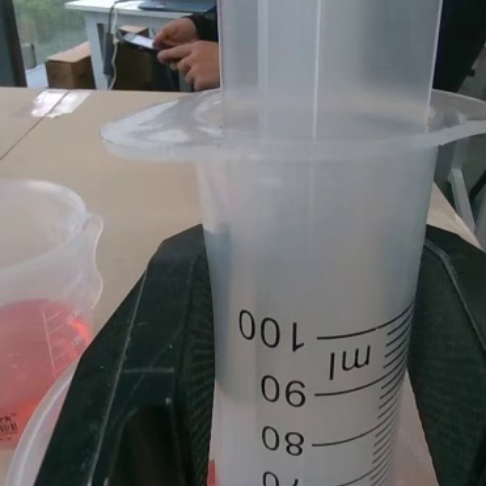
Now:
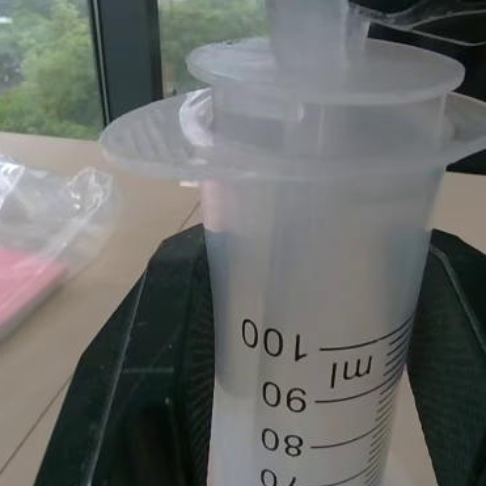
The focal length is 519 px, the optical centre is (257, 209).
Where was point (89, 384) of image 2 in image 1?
on the gripper
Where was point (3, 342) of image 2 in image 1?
out of view
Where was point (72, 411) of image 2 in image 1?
on the gripper
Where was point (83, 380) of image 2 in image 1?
on the gripper
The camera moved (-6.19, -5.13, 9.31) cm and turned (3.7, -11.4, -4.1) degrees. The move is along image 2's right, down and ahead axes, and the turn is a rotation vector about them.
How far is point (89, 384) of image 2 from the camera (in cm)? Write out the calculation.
In image 1: it moves with the camera, so can't triangulate
Estimated depth ≈ 6.1 cm
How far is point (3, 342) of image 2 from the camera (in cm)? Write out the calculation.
In image 1: out of view, so can't triangulate
Estimated depth ≈ 26.5 cm
